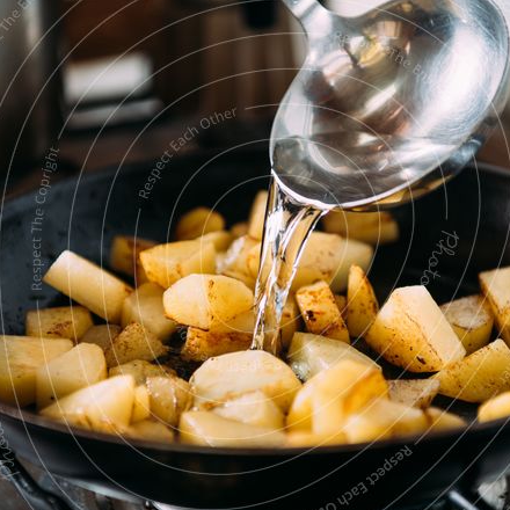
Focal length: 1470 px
- Looking at this picture, how long is the diced potato @ 243,378?
a) 3.6 centimetres
b) 1.3 centimetres
c) 0.8 centimetres
d) 2.2 centimetres
- a) 3.6 centimetres
- How long would a straight line from the golden brown potato piece @ 482,374 to the diced potato @ 243,378 be?
a) 8.6 centimetres
b) 16.8 centimetres
- a) 8.6 centimetres
